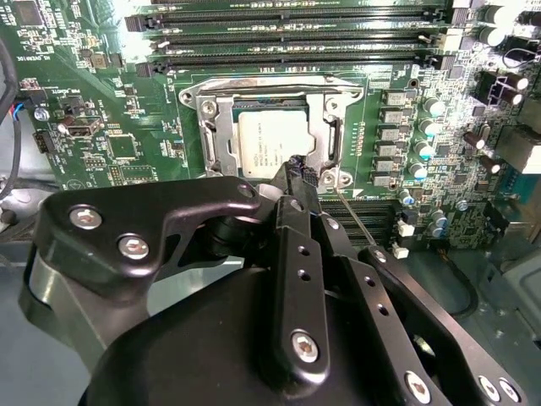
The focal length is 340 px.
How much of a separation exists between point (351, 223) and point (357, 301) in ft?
0.502

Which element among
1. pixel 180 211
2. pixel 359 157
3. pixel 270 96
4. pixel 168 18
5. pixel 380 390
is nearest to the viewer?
pixel 380 390

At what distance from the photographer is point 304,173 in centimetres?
15.5

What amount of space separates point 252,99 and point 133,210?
12.3 cm

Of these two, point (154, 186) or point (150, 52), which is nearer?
point (154, 186)

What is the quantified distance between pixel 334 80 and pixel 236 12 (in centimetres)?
6.1

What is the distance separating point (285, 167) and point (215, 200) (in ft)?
0.204

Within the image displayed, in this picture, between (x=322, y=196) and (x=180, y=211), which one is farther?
(x=322, y=196)

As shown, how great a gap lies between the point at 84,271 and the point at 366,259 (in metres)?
0.086

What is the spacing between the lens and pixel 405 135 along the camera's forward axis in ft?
0.656

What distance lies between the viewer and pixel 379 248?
124 mm

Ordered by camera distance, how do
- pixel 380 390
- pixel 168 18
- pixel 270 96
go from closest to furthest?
pixel 380 390 → pixel 168 18 → pixel 270 96

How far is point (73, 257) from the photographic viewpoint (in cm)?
6.6

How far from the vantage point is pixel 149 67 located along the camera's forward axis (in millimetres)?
176

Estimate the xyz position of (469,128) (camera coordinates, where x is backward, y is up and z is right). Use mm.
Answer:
(-196, 43, 118)

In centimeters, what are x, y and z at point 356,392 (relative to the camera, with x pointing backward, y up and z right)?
(-6.7, -3.9, 1.7)

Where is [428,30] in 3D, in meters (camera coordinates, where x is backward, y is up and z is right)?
(-0.164, 0.084, 0.079)

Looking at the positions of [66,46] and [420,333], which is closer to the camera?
[420,333]

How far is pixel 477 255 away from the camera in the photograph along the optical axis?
24.5 centimetres

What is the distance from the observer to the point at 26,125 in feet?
0.696

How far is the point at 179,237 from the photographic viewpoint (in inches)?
3.64

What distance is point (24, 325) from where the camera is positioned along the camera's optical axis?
0.207m

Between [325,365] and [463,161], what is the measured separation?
0.194 meters
